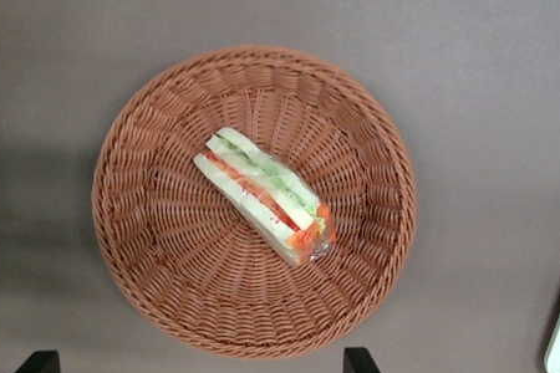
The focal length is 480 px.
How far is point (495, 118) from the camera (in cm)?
46.8
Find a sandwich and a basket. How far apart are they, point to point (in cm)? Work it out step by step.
Sandwich: pixel (263, 194), depth ~ 38.6 cm
Basket: pixel (131, 251), depth ~ 46.5 cm
Gap across the image ~ 13.9 cm
Depth gap = 46.5 - 38.6 = 7.9 cm
Distance = sqrt(gap across the image**2 + depth gap**2) = sqrt(13.9**2 + 7.9**2) = 16.0 cm
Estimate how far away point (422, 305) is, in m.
0.52
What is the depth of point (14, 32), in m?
0.46
